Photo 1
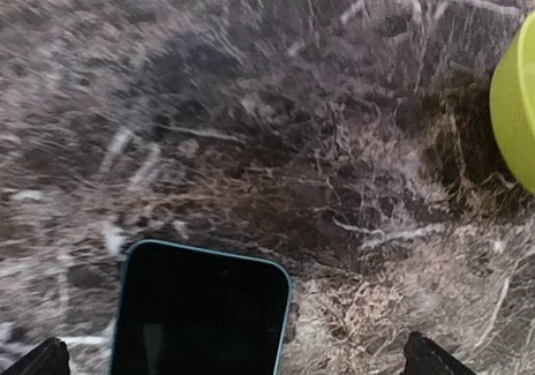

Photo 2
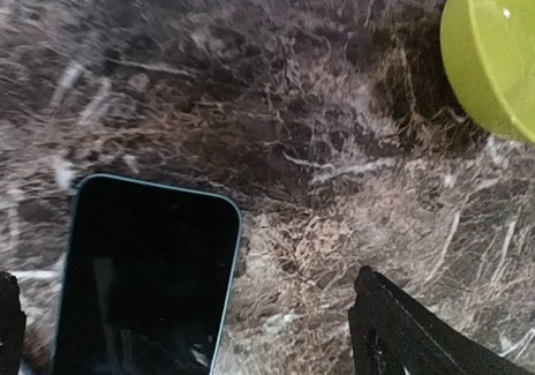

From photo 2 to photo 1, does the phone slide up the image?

no

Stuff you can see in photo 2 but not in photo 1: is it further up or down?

down

